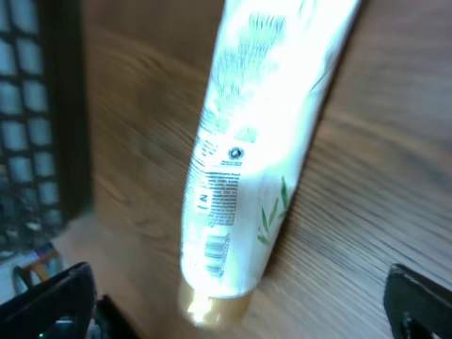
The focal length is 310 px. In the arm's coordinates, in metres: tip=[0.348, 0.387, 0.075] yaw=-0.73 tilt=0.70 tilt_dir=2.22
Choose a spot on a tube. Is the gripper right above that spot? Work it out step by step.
Tube: at (282, 36)
Going straight down, the gripper lands at: (346, 197)
Offset right in the image ~ -0.026 m
Offset up in the image ~ 0.076 m
Image right, in the arm's axes = (cos(yaw), sin(yaw)) = (cos(-0.73), sin(-0.73)) = (0.745, -0.667)
Image up, in the arm's axes = (-sin(yaw), cos(yaw)) = (0.667, 0.745)
Move = offset right * image right + offset up * image up = -0.026 * (0.745, -0.667) + 0.076 * (0.667, 0.745) = (0.031, 0.074) m
Target = tip + move = (0.348, 0.387) + (0.031, 0.074) = (0.379, 0.461) m
Length of the move = sqrt(0.031**2 + 0.074**2) = 0.080 m
Lined up (within 0.02 m)? 0.080 >= 0.02, so no
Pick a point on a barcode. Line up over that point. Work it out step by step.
Barcode: at (217, 241)
Going straight down, the gripper lands at: (346, 197)
Offset right in the image ~ -0.049 m
Offset up in the image ~ -0.023 m
Image right, in the arm's axes = (cos(yaw), sin(yaw)) = (cos(-0.73), sin(-0.73)) = (0.745, -0.667)
Image up, in the arm's axes = (-sin(yaw), cos(yaw)) = (0.667, 0.745)
Move = offset right * image right + offset up * image up = -0.049 * (0.745, -0.667) + (-0.023) * (0.667, 0.745) = (-0.052, 0.016) m
Target = tip + move = (0.348, 0.387) + (-0.052, 0.016) = (0.296, 0.403) m
Length of the move = sqrt((-0.052)**2 + 0.016**2) = 0.054 m
Lined up to begin with (within 0.02 m)? 0.054 >= 0.02, so no
